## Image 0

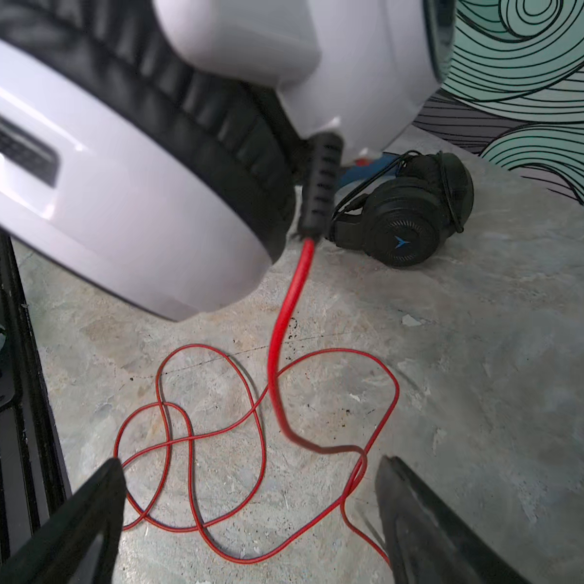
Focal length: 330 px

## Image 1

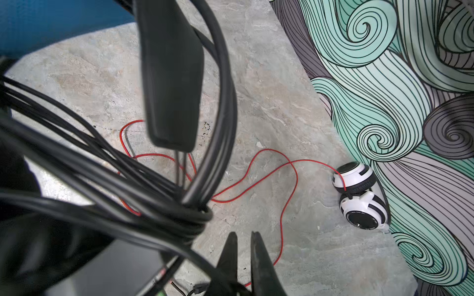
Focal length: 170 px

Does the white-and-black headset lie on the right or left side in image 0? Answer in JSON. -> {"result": "left"}
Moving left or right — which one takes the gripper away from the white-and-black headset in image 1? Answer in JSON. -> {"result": "left"}
